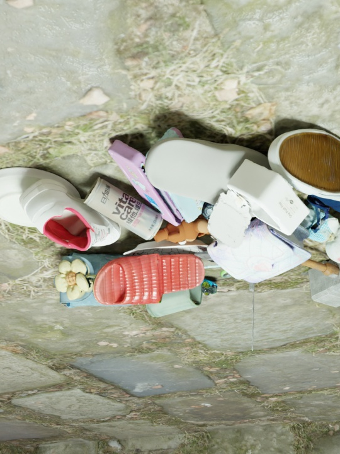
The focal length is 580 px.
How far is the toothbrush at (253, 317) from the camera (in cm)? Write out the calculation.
Opposite edges: (252, 283), (252, 351)
Physical size across the view ≈ 15.7 cm
Apparent size = 351 − 283 = 68 px
Depth = focal length × physical size / apparent size = 580 × 15.7 / 68 = 133.9 cm
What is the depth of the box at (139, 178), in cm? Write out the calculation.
Opposite edges: (167, 130), (195, 220)
Physical size across the view ≈ 16.0 cm
Apparent size = √((195 − 167)² + (220 − 130)²) = 94 px
Depth = focal length × physical size / apparent size = 580 × 16.0 / 94 = 98.7 cm
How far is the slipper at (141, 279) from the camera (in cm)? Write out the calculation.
Opposite edges: (95, 279), (204, 277)
Physical size across the view ≈ 22.4 cm
Apparent size = √((204 − 95)² + (279 − 277)²) = 109 px
Depth = focal length × physical size / apparent size = 580 × 22.4 / 109 = 119.2 cm
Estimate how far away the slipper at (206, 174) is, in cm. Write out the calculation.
Opposite edges: (149, 150), (268, 167)
Physical size across the view ≈ 19.5 cm
Apparent size = √((268 − 149)² + (167 − 150)²) = 120 px
Depth = focal length × physical size / apparent size = 580 × 19.5 / 120 = 94.2 cm
